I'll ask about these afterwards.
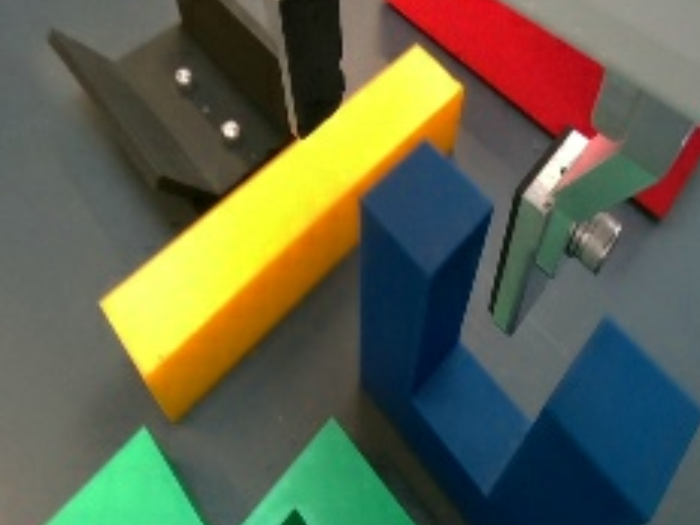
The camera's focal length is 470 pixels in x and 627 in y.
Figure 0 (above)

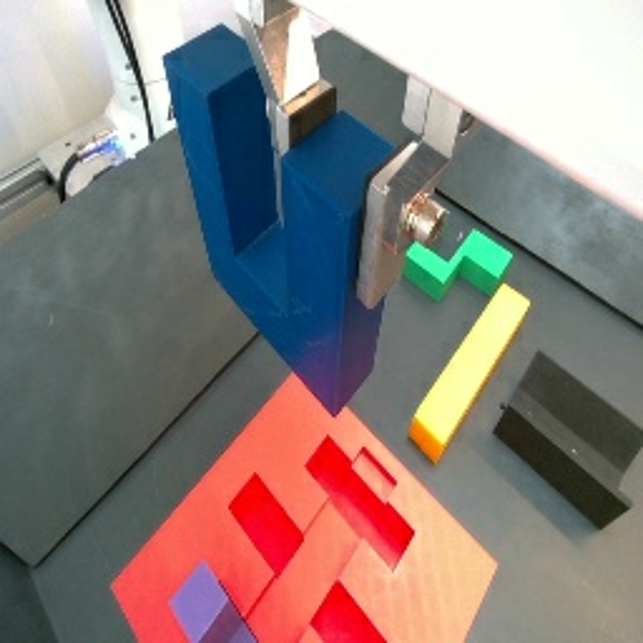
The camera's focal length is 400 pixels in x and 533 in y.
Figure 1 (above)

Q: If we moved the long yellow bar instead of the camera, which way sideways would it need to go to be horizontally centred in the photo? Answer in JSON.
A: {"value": "left"}
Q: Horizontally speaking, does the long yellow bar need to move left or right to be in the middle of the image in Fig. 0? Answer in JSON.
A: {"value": "right"}
